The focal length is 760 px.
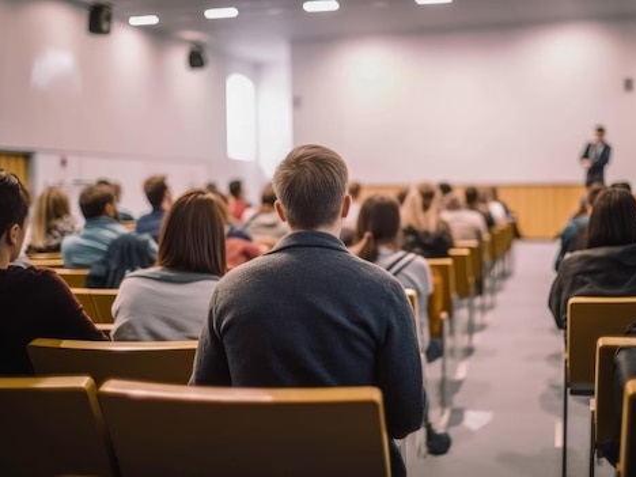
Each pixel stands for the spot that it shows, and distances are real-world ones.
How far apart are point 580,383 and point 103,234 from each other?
9.40 ft

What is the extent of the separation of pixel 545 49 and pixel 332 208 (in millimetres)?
13116

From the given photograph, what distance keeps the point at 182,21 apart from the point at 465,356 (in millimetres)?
9791

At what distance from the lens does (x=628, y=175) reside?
13.4 metres

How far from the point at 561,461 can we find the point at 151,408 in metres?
2.44

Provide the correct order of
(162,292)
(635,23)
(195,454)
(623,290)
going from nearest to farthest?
(195,454) < (162,292) < (623,290) < (635,23)

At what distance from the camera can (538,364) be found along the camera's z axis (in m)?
5.15

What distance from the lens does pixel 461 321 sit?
690cm

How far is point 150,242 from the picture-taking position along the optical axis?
4.04 m

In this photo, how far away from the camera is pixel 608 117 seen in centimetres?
1339

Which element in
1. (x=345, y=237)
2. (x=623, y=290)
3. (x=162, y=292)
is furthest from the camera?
(x=345, y=237)

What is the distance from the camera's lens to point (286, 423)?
130cm

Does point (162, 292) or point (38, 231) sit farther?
point (38, 231)

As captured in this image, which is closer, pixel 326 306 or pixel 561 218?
pixel 326 306

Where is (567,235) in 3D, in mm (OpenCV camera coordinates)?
(1870, -20, 5631)

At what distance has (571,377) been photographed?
118 inches

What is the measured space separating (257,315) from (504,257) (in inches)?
354

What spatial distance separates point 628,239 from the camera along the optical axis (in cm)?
321

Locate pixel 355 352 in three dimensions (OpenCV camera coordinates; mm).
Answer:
(78, 239, 1589)

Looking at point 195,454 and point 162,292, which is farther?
point 162,292

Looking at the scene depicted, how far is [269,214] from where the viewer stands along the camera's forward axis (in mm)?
6048

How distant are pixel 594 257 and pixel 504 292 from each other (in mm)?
5547

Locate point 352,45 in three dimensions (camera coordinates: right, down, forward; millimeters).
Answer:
(683, -3794, 14930)
